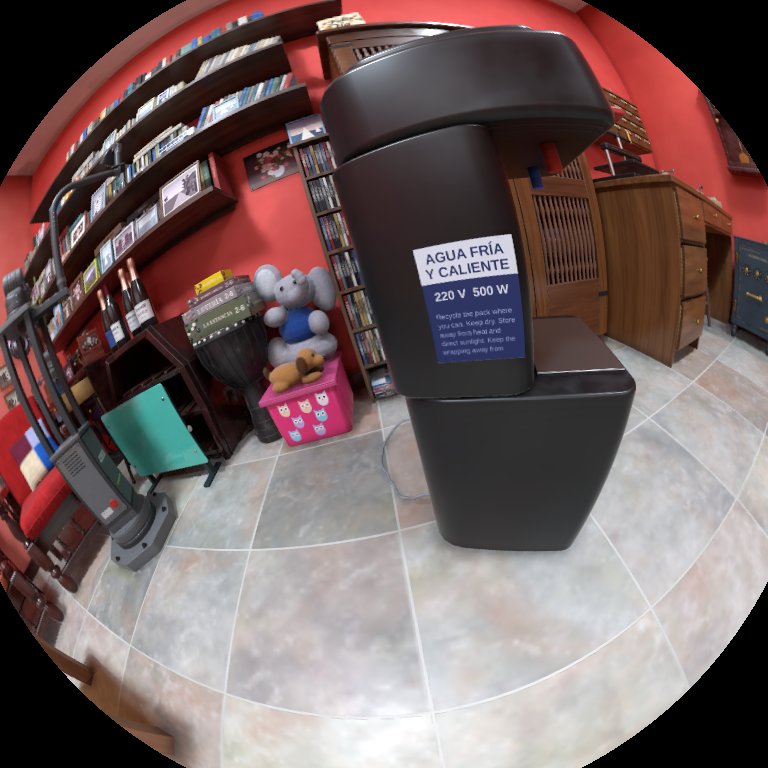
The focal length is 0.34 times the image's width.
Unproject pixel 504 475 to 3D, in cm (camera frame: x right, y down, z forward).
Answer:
(15.4, 11.7, 29.5)

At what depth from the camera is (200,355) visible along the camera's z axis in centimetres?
76.0

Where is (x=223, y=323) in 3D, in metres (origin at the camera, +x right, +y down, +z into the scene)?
(-0.542, -0.204, 0.749)

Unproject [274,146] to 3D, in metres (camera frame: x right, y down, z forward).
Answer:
(-0.449, -0.974, 0.682)

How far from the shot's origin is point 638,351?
773mm

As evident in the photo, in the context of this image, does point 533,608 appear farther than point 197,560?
No

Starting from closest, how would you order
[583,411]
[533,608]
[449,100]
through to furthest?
[449,100]
[583,411]
[533,608]

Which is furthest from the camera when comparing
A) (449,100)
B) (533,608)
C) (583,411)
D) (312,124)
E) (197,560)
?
(312,124)

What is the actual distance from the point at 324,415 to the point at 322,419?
0.059ft

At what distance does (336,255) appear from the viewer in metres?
0.789

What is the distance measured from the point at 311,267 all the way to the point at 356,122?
869 millimetres

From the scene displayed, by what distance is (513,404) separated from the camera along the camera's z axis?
0.797 feet

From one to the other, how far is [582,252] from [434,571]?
1.127 metres

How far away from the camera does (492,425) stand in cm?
26.5

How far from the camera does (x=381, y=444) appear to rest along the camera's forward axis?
0.800 m

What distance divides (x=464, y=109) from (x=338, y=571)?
28.24 inches

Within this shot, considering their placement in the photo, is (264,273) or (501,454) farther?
(264,273)

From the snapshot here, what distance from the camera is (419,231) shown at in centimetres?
19.3

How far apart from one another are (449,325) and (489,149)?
16.6 centimetres

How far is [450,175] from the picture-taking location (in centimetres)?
15.7

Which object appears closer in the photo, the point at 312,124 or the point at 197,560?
the point at 197,560

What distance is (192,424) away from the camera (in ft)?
3.790

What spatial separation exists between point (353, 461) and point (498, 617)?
58.0 centimetres
